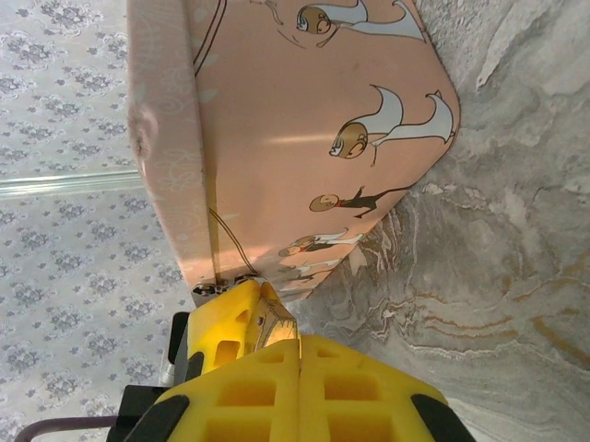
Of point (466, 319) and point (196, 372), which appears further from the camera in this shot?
point (196, 372)

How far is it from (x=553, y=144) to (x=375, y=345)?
127mm

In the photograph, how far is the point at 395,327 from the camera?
153 millimetres

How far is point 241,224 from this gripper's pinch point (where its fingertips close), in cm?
4.9

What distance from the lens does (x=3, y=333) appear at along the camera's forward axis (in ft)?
2.124

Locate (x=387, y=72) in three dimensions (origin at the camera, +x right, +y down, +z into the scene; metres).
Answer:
(0.025, -0.041, 0.099)

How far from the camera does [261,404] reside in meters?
0.073

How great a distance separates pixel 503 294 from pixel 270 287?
0.304ft

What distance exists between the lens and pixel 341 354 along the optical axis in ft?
0.265

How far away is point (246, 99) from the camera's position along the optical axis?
0.087m

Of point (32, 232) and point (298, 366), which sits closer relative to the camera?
point (298, 366)

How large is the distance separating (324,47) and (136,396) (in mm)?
183

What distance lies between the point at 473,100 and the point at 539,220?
0.118 feet

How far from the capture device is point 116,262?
734 millimetres

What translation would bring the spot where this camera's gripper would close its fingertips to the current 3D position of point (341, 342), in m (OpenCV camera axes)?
(0.027, 0.040, 0.131)

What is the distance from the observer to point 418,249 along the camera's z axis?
0.128m

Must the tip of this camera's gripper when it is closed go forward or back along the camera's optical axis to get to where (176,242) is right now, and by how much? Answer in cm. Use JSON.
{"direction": "forward", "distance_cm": 2.8}

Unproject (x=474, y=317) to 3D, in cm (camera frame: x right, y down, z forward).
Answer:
(5.2, 2.8, 10.5)

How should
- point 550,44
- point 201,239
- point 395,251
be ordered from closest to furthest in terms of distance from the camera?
1. point 550,44
2. point 201,239
3. point 395,251

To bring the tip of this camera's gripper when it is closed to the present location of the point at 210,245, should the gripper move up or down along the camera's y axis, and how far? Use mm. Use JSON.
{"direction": "up", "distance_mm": 27}

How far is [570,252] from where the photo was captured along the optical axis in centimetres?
7.4

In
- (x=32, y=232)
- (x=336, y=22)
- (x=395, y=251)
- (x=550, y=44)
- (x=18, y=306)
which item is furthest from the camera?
(x=32, y=232)

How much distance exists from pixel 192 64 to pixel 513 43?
0.242 feet

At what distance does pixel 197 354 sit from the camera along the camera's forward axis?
14.1 cm

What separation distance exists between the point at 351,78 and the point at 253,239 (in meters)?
0.069

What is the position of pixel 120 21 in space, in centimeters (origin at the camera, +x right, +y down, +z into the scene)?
(-24.8, -28.2, 50.3)

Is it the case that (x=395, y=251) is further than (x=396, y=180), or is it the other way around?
(x=395, y=251)
